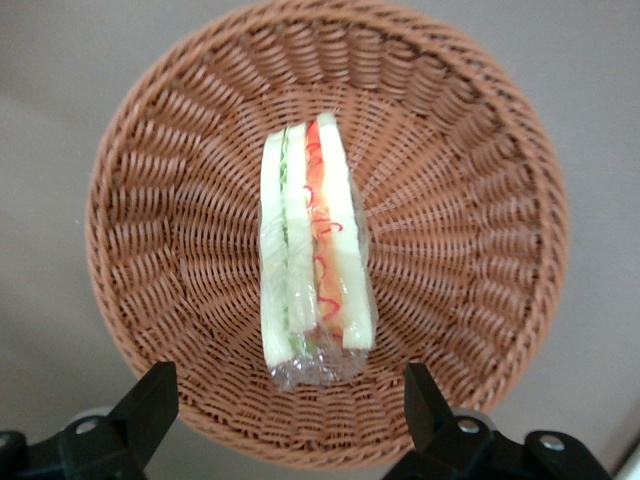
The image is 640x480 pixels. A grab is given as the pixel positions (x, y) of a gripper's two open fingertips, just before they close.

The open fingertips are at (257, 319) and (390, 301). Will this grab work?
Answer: Yes

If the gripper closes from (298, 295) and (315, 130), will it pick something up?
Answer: No

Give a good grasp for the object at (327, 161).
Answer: [[242, 259], [383, 250]]

